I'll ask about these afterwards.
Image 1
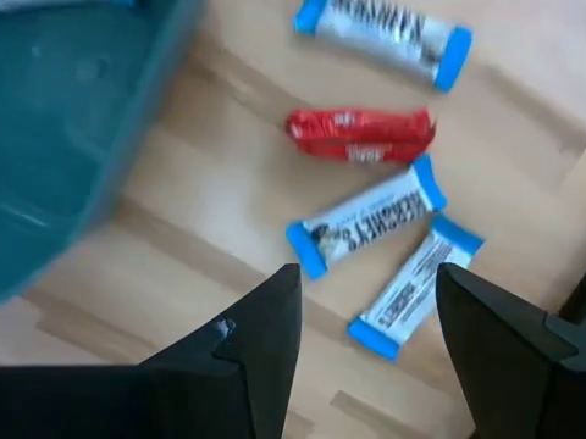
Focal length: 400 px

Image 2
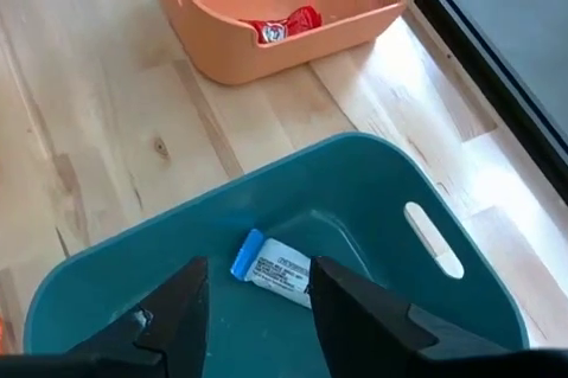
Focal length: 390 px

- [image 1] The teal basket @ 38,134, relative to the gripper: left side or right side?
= left
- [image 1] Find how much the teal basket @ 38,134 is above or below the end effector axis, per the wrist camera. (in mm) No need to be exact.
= 21 up
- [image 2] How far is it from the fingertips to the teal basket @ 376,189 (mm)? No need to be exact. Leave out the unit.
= 140
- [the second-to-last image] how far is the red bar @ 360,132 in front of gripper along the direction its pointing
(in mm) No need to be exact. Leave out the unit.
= 118
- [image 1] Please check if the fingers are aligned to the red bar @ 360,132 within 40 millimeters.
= Yes
